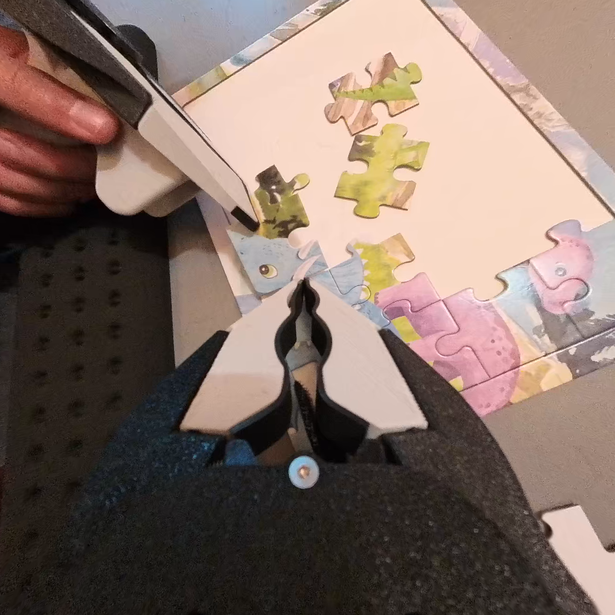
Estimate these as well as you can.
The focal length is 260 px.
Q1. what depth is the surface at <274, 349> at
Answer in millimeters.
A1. ~87 mm.

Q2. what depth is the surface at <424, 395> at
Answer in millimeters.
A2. ~71 mm.

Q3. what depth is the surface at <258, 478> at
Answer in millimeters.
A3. ~51 mm.

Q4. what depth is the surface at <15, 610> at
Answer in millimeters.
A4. ~135 mm.

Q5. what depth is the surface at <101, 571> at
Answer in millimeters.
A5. ~40 mm.

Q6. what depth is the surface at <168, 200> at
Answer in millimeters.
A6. ~158 mm.

